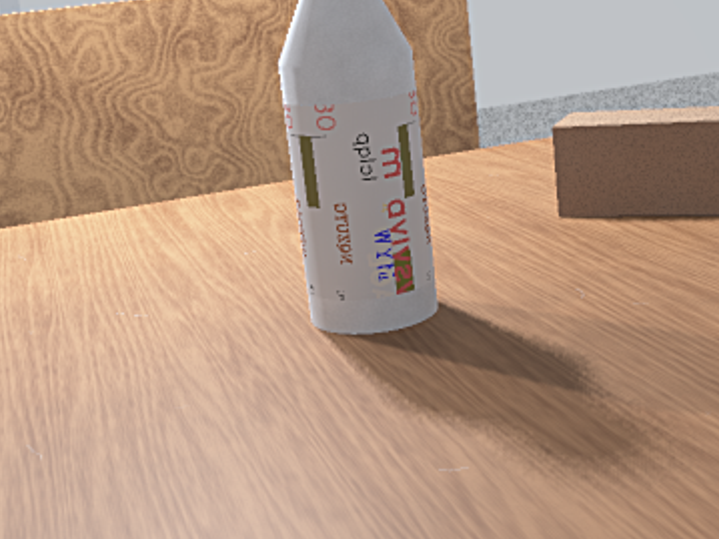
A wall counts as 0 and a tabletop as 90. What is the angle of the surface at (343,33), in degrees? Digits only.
25
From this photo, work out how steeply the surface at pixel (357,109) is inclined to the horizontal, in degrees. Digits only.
89
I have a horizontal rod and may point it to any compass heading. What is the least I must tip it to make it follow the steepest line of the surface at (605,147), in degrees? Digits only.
90
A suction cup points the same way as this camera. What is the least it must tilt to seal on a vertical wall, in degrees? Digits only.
16
